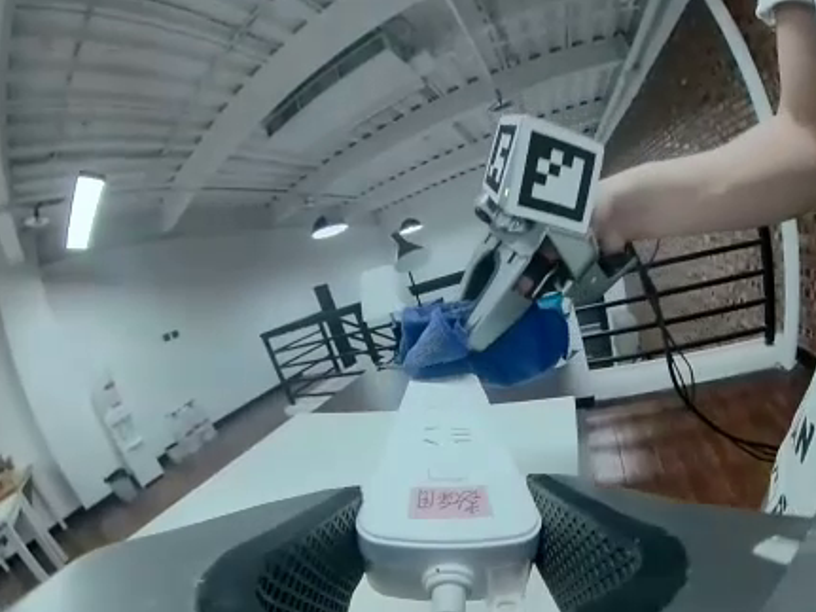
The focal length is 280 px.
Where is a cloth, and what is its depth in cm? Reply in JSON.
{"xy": [434, 351], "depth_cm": 22.8}
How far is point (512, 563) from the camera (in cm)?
7.4
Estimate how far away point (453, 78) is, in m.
2.591
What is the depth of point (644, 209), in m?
0.193
